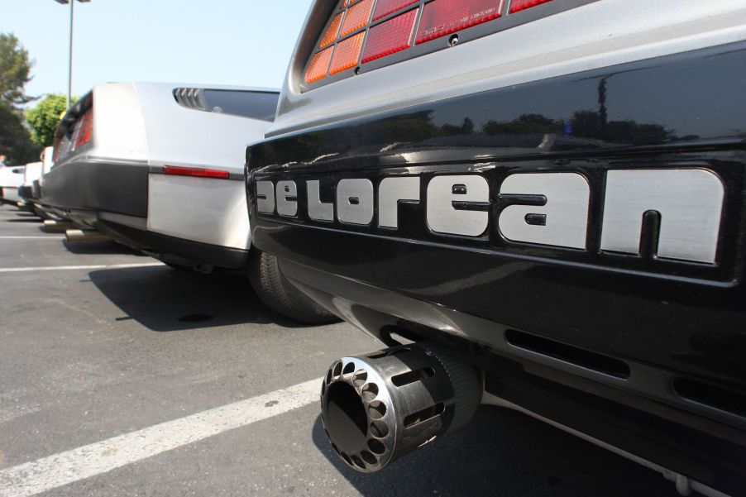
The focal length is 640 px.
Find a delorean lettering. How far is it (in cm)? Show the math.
Location: (533, 208)
Edge pixels: (259, 198), (719, 215)
Apparent span = √((719 - 259)² + (215 - 198)²) = 460 px
True span ≈ 34.5 cm
Depth = focal length × true span / apparent span = 640 × 34.5 / 460 = 48.0 cm
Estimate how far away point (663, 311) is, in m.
0.44
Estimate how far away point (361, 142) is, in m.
0.62
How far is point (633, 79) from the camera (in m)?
0.45
